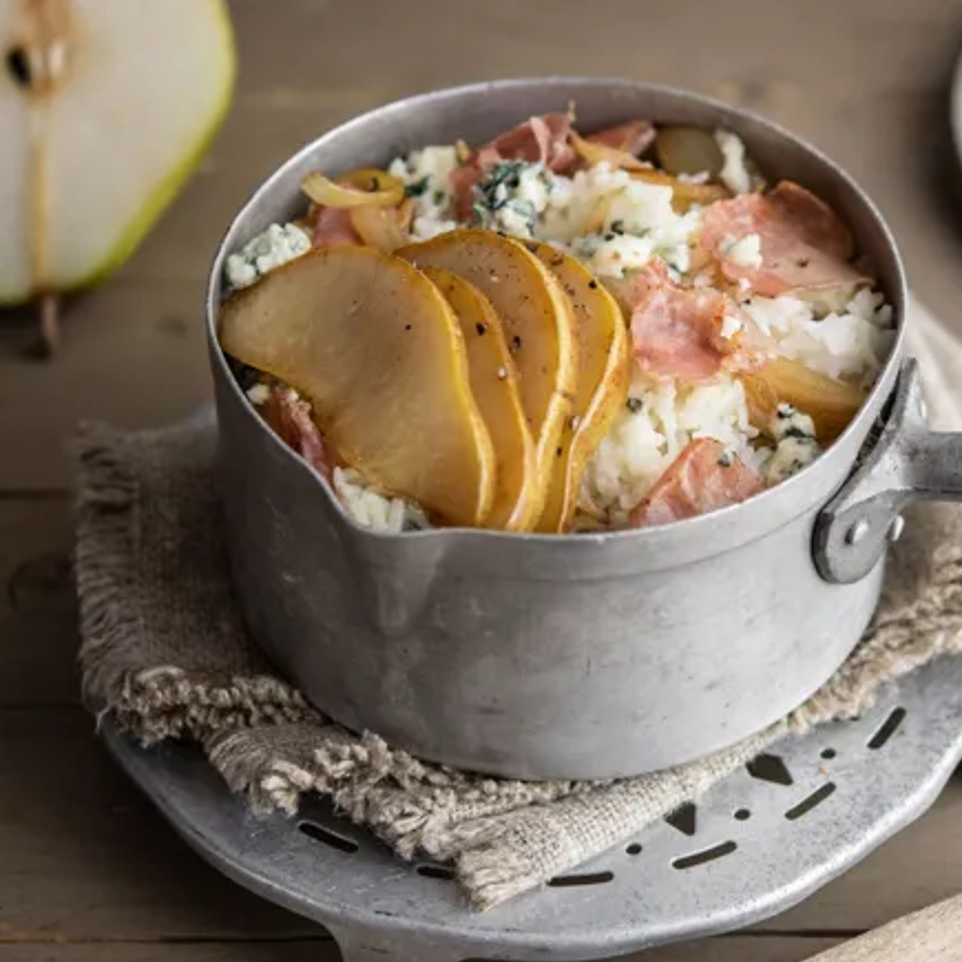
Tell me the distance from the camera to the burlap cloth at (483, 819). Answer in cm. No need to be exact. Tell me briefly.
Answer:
I'd say 65 cm.
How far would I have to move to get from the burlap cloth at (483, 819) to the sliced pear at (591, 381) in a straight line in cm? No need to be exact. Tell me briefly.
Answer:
Around 11 cm.
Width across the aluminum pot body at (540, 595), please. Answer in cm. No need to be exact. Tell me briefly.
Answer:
My estimate is 16 cm.
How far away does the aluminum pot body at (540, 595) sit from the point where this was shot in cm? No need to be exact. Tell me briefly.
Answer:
The aluminum pot body at (540, 595) sits about 61 cm away.
